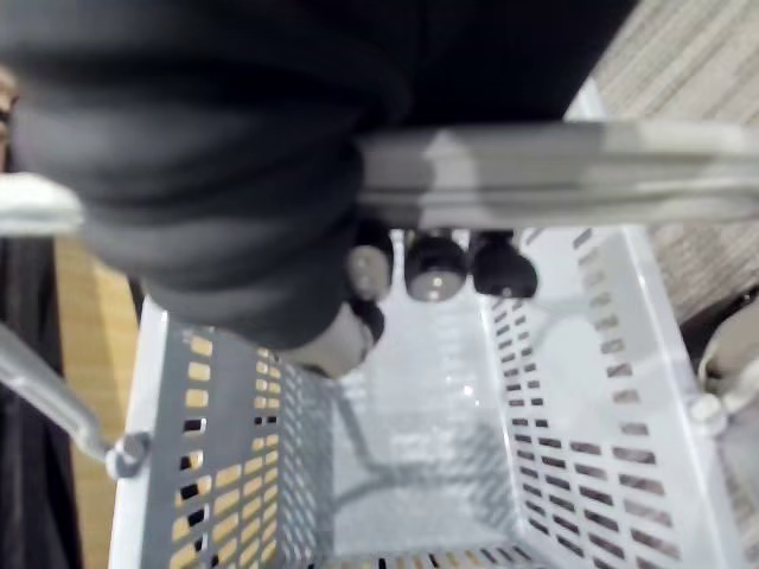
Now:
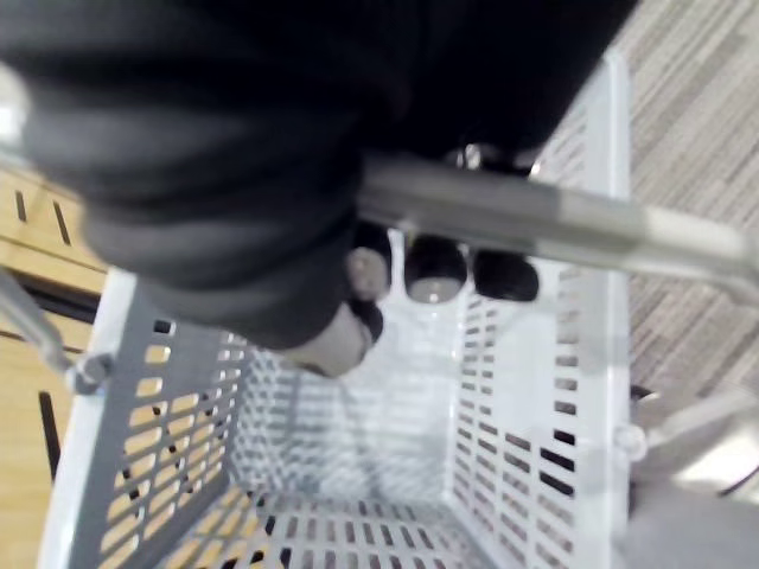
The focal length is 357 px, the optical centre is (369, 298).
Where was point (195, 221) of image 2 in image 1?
on the gripper
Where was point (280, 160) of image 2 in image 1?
on the gripper
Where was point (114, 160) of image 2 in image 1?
on the gripper
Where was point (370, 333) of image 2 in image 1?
on the gripper
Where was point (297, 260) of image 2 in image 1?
on the gripper
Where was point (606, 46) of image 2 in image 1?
on the gripper
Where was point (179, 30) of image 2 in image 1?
on the gripper
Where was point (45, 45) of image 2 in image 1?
on the gripper
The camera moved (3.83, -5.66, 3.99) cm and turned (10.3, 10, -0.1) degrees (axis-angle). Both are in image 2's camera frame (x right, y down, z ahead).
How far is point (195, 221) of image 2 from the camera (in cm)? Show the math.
In image 1: it moves with the camera, so can't triangulate
Estimated depth ≈ 5.1 cm
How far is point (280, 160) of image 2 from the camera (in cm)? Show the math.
In image 1: it moves with the camera, so can't triangulate
Estimated depth ≈ 4.9 cm
